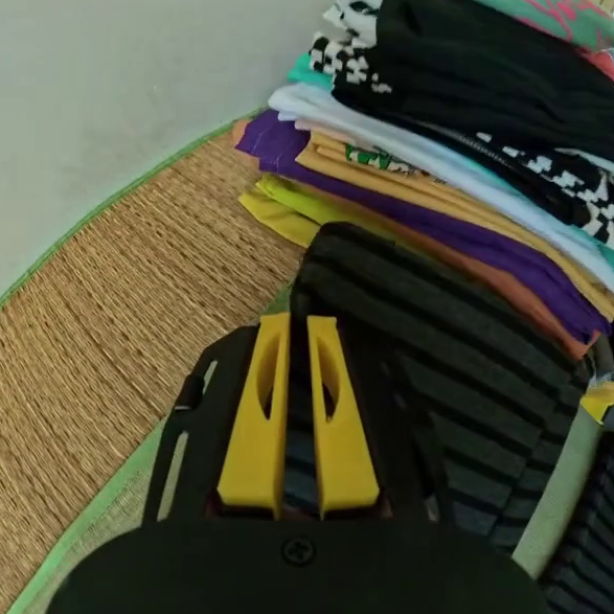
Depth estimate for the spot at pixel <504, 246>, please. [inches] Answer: Maybe 12.0in.
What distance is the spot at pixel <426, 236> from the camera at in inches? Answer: Somewhere near 14.1in.
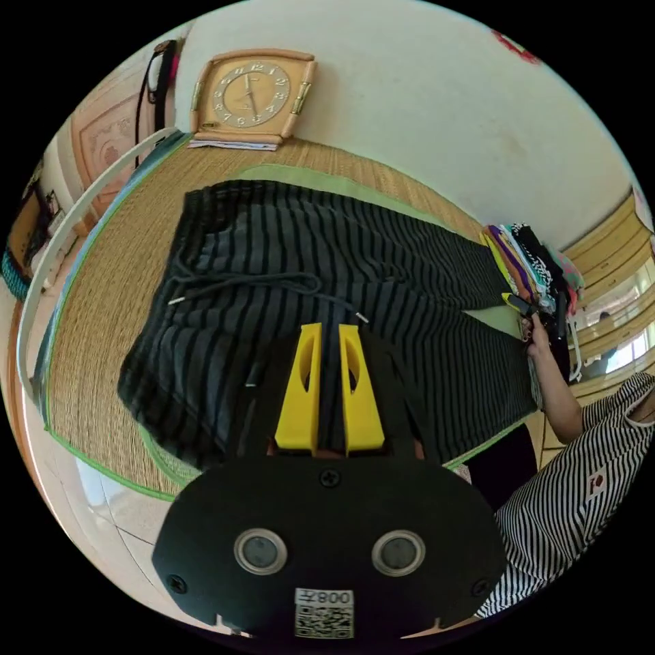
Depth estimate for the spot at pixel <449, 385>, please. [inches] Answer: Maybe 19.0in.
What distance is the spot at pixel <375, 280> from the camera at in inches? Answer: Somewhere near 17.2in.
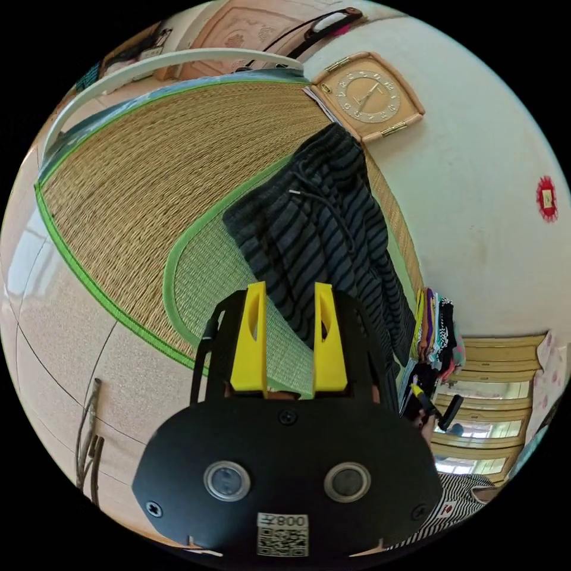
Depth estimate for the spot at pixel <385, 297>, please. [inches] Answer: Maybe 23.5in.
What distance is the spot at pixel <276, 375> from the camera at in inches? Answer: Somewhere near 12.9in.
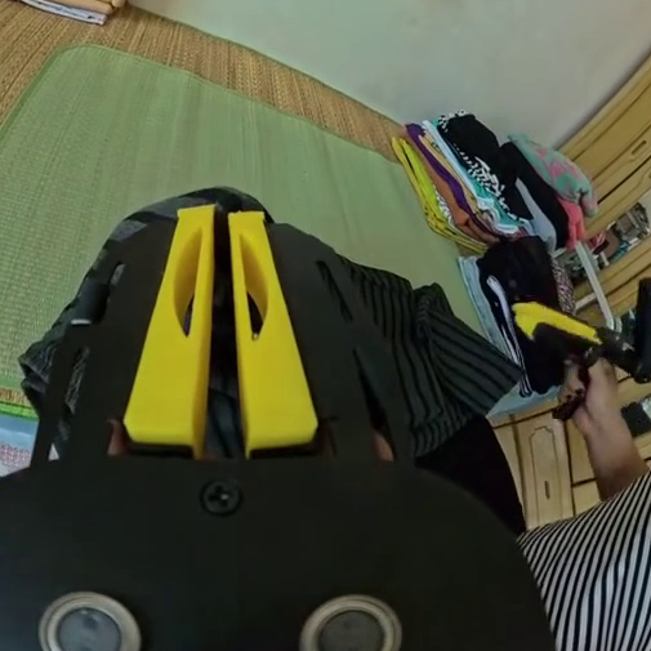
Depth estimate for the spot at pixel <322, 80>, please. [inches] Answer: Maybe 48.3in.
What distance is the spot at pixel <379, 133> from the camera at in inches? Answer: Somewhere near 53.4in.
